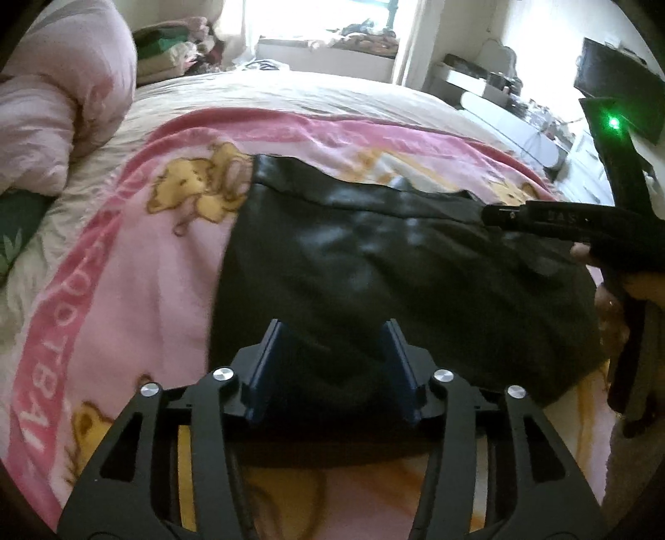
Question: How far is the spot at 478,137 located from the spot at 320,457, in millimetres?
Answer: Around 989 mm

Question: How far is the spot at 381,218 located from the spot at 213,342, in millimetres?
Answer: Around 166 mm

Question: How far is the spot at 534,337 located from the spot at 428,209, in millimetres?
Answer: Around 160 mm

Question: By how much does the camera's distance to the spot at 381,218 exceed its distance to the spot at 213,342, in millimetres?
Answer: Around 87 mm

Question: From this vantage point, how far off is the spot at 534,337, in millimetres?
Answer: Around 165 mm

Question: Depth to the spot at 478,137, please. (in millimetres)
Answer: Around 727 mm

